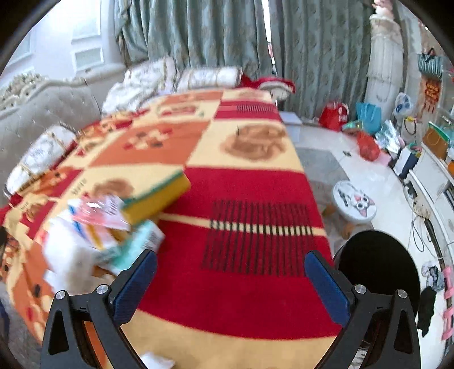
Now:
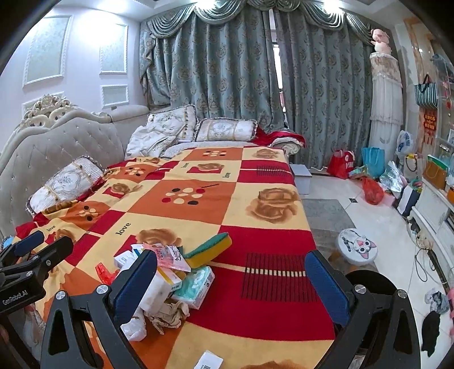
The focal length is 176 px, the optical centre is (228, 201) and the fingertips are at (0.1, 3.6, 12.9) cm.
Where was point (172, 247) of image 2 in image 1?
[114, 198]
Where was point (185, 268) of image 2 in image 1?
[120, 225]
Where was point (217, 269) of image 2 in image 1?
[170, 225]
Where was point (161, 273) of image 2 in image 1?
[92, 235]
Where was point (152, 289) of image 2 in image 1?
[70, 259]
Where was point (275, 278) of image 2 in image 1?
[254, 237]
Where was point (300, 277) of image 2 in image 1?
[292, 236]
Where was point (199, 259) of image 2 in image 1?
[138, 210]
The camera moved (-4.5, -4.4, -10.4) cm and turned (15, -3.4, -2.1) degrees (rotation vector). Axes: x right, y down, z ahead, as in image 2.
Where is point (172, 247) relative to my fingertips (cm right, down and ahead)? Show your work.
Match in image 1: (114, 198)
Lens distortion: too large to triangulate
Estimated depth ≈ 30.5 cm
Right of the camera ≈ -10.2 cm
Down from the camera ≈ 8.3 cm
From the fingertips = (right, down, depth) − fingertips = (-10.2, 8.3, 30.5) − (0.1, 3.6, 12.9) = (-10.3, 4.7, 17.6) cm
Between the fingers? no
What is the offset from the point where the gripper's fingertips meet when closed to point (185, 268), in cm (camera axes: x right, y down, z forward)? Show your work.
Match in image 1: (120, 225)
Lens distortion: too large to triangulate
Estimated depth ≈ 27.8 cm
Right of the camera ≈ -7.3 cm
Down from the camera ≈ 11.3 cm
From the fingertips = (right, down, depth) − fingertips = (-7.3, 11.3, 27.8) − (0.1, 3.6, 12.9) = (-7.4, 7.7, 14.9) cm
Between the fingers? no
